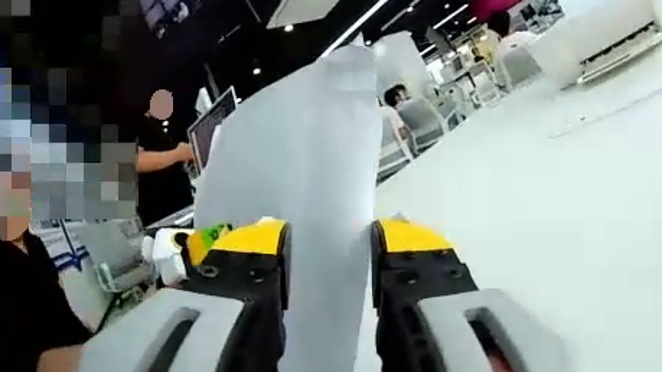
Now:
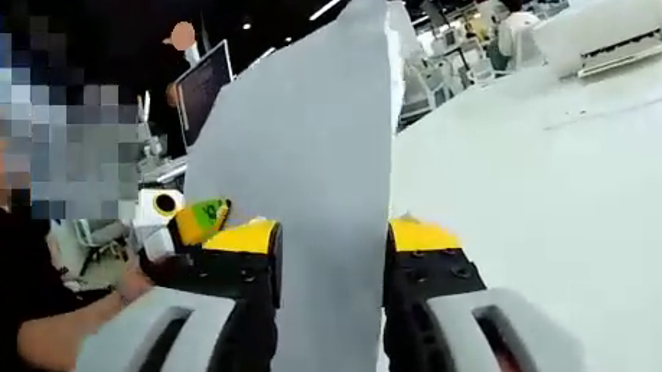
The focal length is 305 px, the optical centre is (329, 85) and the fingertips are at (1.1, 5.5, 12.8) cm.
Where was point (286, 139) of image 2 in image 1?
[278, 164]
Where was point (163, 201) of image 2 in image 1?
[179, 237]
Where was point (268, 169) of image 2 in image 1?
[266, 191]
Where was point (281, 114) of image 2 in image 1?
[274, 144]
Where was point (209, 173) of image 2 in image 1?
[216, 202]
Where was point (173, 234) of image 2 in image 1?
[185, 259]
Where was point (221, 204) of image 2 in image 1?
[227, 225]
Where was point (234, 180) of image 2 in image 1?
[238, 207]
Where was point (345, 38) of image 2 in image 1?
[328, 70]
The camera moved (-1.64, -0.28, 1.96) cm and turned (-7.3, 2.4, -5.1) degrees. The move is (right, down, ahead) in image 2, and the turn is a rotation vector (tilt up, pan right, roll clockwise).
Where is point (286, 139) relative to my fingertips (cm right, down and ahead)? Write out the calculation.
Same point in image 1: (278, 164)
Lens distortion: too large to triangulate
Estimated depth: about 16.2 cm
Right of the camera = (x - centre x) * depth / focal length = (286 - 329) * 16.2 / 305 = -2.3 cm
Down from the camera = (y - centre y) * depth / focal length = (139 - 85) * 16.2 / 305 = 2.9 cm
Offset = (right, down, depth) - fingertips = (-2.3, 2.9, 16.2) - (1.1, 5.5, 12.8) = (-3.4, -2.6, 3.4) cm
Would closing now pinch that exact spot? no
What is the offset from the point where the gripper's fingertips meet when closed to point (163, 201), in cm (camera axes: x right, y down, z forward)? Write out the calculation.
Same point in image 1: (179, 237)
Lens distortion: too large to triangulate
Estimated depth: about 26.1 cm
Right of the camera: about -17.0 cm
Down from the camera: about 11.8 cm
Offset = (right, down, depth) - fingertips = (-17.0, 11.8, 26.1) - (1.1, 5.5, 12.8) = (-18.1, 6.3, 13.3) cm
Would closing now pinch that exact spot? no
